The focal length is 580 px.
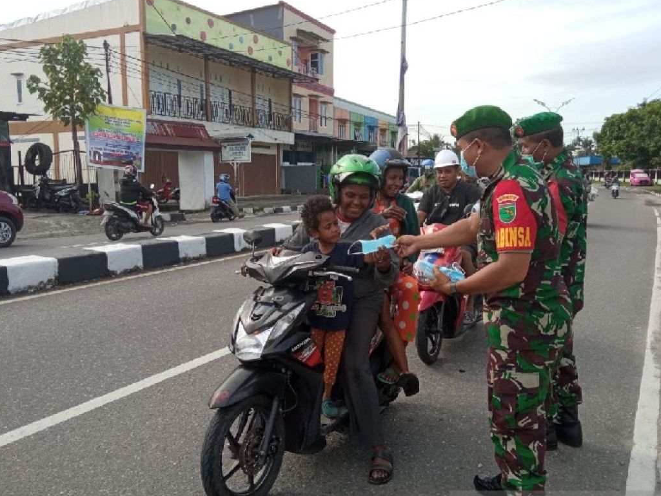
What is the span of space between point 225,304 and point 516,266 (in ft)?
15.4

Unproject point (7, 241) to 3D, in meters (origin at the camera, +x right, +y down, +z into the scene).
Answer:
(-6.21, -0.12, 11.20)

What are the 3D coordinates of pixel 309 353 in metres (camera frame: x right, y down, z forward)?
(-0.10, 0.49, 2.69)

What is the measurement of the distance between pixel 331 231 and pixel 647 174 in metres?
66.3

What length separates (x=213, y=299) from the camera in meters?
6.67

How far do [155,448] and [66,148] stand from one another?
2291 cm

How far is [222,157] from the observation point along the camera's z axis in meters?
22.8

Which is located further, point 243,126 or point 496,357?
point 243,126

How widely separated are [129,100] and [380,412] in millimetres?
22079

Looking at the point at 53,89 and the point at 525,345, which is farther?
the point at 53,89

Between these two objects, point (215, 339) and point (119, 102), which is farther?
point (119, 102)

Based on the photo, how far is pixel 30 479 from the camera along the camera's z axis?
2.80 metres

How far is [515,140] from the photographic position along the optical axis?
292 centimetres

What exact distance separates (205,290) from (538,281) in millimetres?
5394

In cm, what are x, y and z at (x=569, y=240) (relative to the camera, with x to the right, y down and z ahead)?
(135, -4, 329)

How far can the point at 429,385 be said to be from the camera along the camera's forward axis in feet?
13.7

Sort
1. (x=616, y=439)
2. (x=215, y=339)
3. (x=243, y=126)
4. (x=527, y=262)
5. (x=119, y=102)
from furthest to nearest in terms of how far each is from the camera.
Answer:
(x=243, y=126)
(x=119, y=102)
(x=215, y=339)
(x=616, y=439)
(x=527, y=262)

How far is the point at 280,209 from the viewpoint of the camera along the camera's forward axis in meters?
22.8

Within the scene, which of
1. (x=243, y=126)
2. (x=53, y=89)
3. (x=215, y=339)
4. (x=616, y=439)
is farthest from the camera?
(x=243, y=126)

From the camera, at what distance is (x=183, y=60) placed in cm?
2520

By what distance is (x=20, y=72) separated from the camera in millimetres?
24596

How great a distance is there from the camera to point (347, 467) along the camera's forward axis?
9.79 feet

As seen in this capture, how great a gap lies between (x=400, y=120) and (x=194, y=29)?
9908 millimetres
